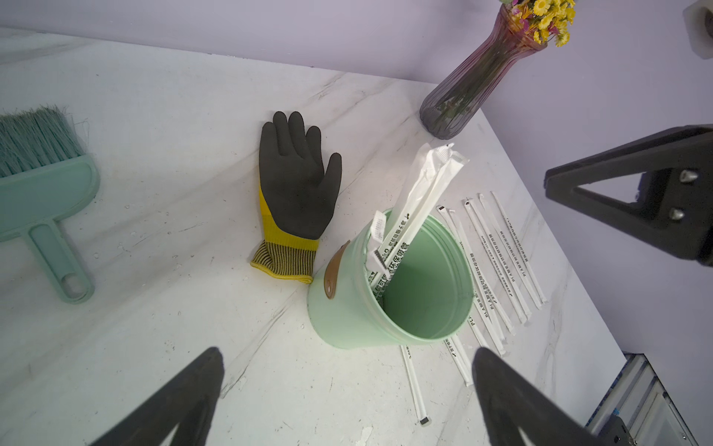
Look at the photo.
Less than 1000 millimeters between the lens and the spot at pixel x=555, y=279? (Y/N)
Y
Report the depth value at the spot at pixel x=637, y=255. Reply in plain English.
That's 533 millimeters.
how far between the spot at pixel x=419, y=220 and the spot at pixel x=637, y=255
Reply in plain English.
Close to 651 millimeters.
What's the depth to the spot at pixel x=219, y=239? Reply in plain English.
Its depth is about 293 millimeters.
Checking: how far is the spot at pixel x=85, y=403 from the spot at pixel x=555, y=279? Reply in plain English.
Roughly 734 millimeters.
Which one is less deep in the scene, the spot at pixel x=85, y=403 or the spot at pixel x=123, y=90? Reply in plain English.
The spot at pixel x=85, y=403 is the nearer one.
